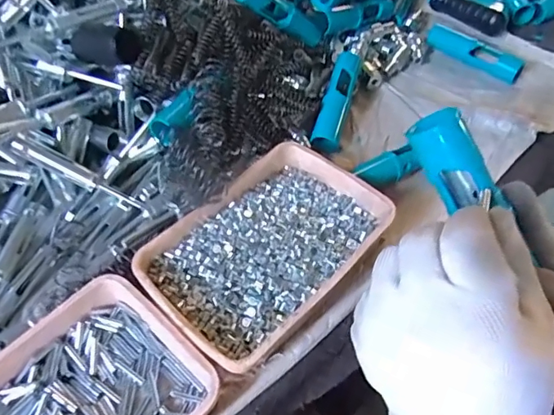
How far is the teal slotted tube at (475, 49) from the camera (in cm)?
60.4
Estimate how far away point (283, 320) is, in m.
0.401
